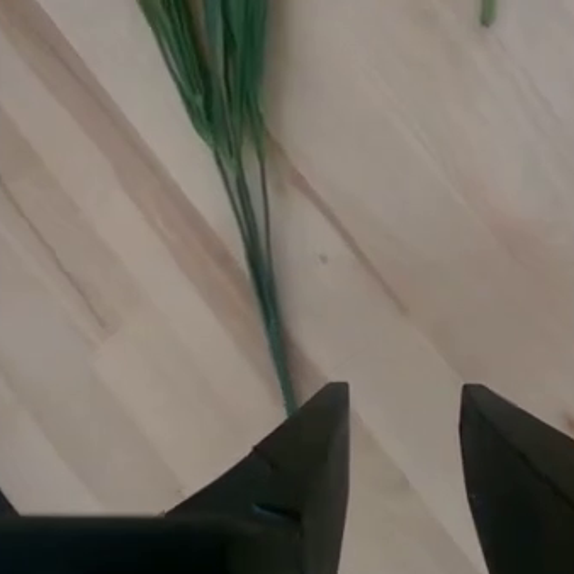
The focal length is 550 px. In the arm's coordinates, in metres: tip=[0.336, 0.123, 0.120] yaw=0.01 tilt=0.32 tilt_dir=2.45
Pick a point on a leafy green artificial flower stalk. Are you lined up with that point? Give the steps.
Leafy green artificial flower stalk: at (209, 31)
Spot straight below the gripper: (457, 308)
Offset right in the image ≈ -0.104 m
Offset up in the image ≈ 0.113 m
Image right, in the arm's axes = (cos(yaw), sin(yaw)) = (cos(0.01), sin(0.01)) = (1.000, 0.010)
Image up, in the arm's axes = (-sin(yaw), cos(yaw)) = (-0.010, 1.000)
Move = offset right · image right + offset up · image up = -0.104 · (1.000, 0.010) + 0.113 · (-0.010, 1.000) = (-0.105, 0.112) m
Target = tip + move = (0.336, 0.123) + (-0.105, 0.112) = (0.231, 0.235) m
Distance to move = √((-0.105)² + 0.112²) = 0.154 m
Lined up (within 0.02 m)? 0.154 ≥ 0.02, so no
